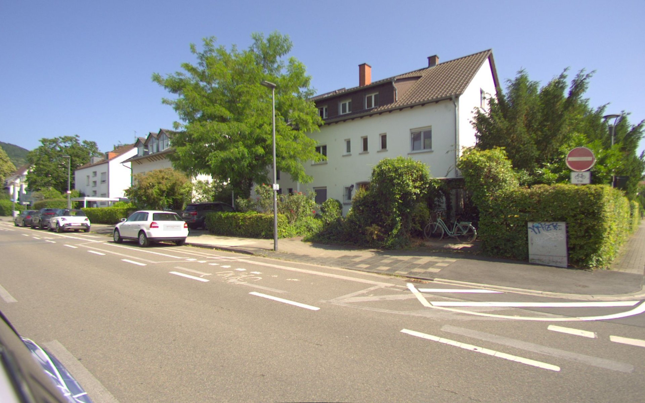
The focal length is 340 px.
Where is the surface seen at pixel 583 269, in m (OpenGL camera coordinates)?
(6.35, -1.60, -7.99)

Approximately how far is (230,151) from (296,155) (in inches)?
139

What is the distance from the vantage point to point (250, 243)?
14.6 m

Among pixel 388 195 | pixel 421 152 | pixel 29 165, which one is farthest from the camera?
pixel 29 165

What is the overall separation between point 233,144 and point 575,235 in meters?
14.7

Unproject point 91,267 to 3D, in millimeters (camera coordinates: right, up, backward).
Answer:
(-5865, -1695, -8691)

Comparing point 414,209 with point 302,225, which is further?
point 302,225

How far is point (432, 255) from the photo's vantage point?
32.9ft

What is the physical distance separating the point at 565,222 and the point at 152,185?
82.1ft

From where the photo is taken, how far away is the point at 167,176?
26816 millimetres

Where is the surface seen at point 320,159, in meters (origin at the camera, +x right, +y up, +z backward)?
(0.15, 2.17, -18.36)

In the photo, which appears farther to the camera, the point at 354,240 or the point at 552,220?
the point at 354,240

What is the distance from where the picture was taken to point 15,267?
342 inches

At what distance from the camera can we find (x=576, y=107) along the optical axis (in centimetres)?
1101

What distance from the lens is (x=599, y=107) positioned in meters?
13.4

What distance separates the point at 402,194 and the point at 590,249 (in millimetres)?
5038

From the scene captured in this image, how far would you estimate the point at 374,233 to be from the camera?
457 inches

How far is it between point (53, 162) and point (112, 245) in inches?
2491

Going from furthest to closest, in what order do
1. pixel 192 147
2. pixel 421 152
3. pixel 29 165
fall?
pixel 29 165 > pixel 421 152 > pixel 192 147

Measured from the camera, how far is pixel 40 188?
200ft

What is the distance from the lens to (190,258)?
1080 cm

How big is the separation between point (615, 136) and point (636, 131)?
6.75ft
